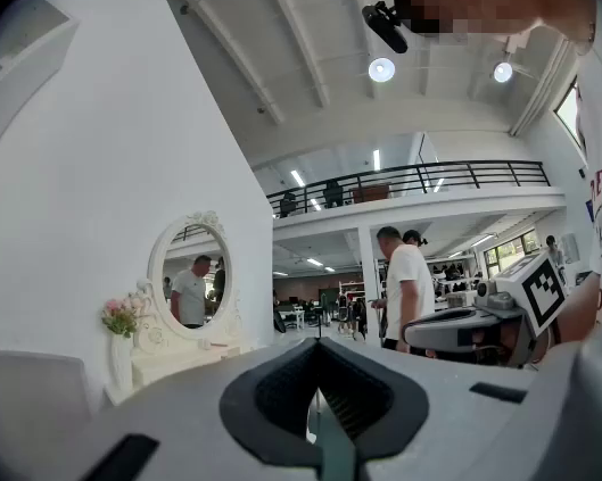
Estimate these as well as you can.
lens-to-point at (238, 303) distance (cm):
111.9
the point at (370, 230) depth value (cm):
326.1
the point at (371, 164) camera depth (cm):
515.6
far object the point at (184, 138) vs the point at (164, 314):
point at (184, 138)
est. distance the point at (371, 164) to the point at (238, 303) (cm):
568.9
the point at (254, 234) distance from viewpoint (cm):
146.8
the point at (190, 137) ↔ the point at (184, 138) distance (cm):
5.5
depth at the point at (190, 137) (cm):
90.9
